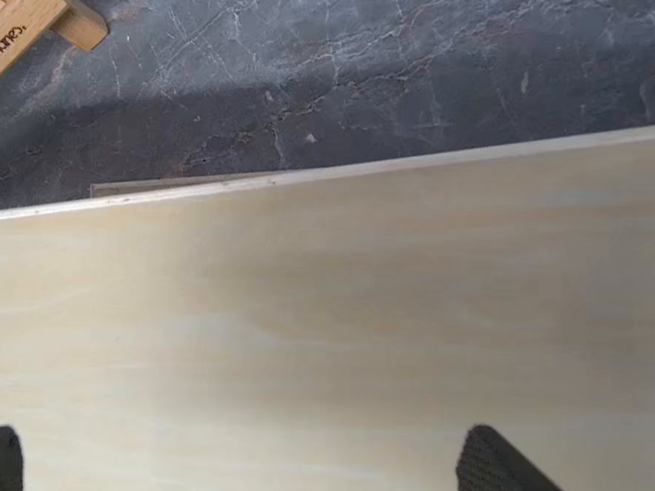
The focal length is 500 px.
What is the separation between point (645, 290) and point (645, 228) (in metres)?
0.015

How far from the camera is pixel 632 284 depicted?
0.143 metres

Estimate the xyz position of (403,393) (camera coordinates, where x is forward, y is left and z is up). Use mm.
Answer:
(149, -19, -37)

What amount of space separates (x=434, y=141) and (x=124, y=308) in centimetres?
14.2

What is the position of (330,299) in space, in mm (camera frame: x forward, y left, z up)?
(154, 0, -14)

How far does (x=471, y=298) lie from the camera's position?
14.8cm

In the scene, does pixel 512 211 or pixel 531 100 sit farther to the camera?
pixel 531 100

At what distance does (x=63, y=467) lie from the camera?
6.58 inches

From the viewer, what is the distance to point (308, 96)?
24.0cm

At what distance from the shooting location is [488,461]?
3.88 inches

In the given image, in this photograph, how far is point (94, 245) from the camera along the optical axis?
0.534 ft

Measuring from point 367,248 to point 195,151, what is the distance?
0.470ft

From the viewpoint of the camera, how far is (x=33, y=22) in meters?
0.236

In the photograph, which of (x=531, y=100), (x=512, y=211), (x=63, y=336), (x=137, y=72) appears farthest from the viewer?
(x=137, y=72)

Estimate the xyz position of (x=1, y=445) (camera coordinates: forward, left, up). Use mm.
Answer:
(84, 58, -33)

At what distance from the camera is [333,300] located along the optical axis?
153mm

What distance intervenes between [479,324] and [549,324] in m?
0.017

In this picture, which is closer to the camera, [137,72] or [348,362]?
[348,362]

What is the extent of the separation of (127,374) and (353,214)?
0.090 metres

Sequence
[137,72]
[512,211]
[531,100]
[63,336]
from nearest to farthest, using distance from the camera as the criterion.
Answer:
[512,211], [63,336], [531,100], [137,72]

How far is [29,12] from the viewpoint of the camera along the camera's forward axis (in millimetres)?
233

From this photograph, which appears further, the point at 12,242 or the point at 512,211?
the point at 12,242

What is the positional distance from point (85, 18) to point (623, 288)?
0.288 meters
